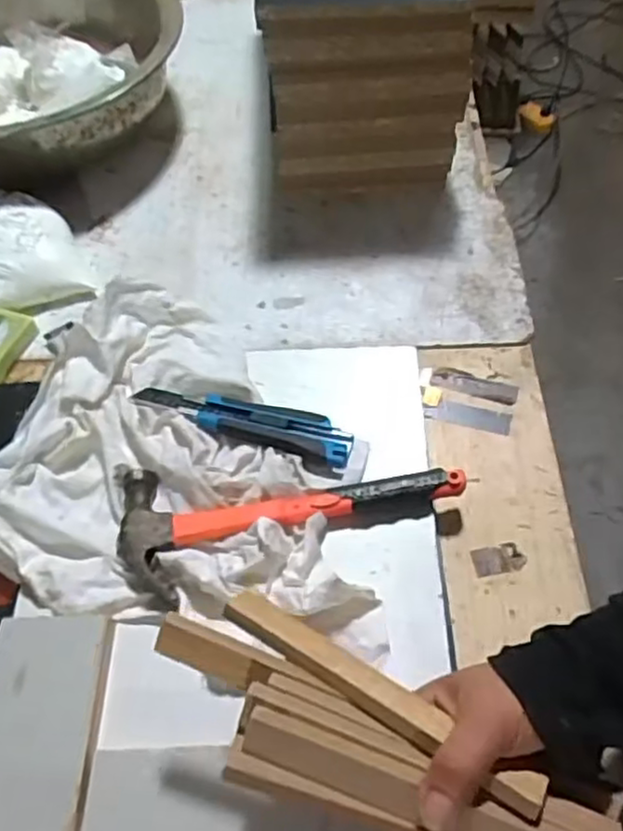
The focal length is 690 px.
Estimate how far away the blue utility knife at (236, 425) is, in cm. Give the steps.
Edge pixels: (145, 388), (352, 451)
Physical span across the view ≈ 17.3 cm
Apparent span = √((352 − 145)² + (451 − 388)²) = 216 px
Distance = focal length × physical span / apparent span = 690 × 17.3 / 216 = 55.3 cm
